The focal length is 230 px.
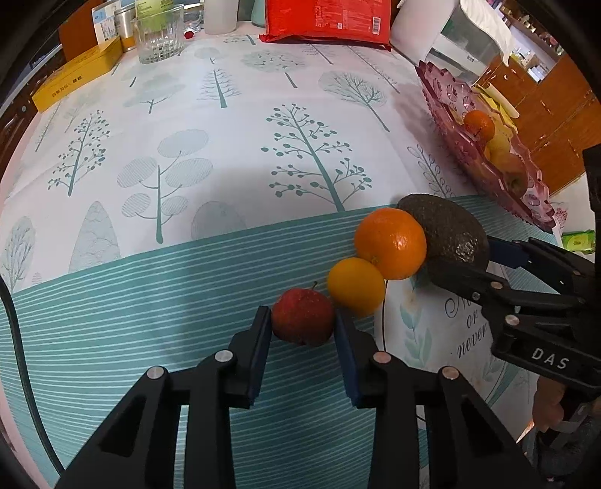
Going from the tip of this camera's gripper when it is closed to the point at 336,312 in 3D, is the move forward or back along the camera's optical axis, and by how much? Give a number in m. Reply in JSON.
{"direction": "back", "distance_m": 0.019}

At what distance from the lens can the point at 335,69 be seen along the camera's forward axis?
0.243 m

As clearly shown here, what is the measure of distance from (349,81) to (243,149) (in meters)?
0.195

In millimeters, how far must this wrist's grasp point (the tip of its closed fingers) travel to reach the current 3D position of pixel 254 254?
46

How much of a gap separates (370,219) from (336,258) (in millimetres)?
36

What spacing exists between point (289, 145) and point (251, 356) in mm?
160

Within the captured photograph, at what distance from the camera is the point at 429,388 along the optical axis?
6.1 centimetres

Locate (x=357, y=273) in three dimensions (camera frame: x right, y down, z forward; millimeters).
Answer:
(31, 10, 120)

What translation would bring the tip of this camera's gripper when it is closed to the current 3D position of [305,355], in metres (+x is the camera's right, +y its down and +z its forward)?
(0.004, 0.025, -0.003)

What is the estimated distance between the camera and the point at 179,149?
0.155 m

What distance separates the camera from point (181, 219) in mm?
138

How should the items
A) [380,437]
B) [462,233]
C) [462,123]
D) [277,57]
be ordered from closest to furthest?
[380,437], [462,233], [462,123], [277,57]

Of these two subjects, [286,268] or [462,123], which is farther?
[462,123]

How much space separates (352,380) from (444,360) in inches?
5.04

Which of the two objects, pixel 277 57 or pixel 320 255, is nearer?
pixel 320 255

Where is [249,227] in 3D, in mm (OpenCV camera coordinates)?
(-32, -18, 146)

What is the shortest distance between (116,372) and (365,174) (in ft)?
0.781

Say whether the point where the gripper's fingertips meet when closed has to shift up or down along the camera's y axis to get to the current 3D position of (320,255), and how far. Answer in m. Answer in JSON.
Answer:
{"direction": "up", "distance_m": 0.034}

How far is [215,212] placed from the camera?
0.144 meters

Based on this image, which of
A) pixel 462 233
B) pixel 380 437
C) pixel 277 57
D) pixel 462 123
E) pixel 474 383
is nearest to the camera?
pixel 380 437

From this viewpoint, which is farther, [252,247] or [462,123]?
[462,123]

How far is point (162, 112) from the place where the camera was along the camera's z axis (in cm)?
16.5

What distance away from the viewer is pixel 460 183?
0.213 metres

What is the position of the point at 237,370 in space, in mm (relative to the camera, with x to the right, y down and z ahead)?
(-22, 40, 72)

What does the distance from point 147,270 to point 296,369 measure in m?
0.110

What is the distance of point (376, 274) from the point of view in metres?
0.122

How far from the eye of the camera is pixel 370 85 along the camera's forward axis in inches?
9.61
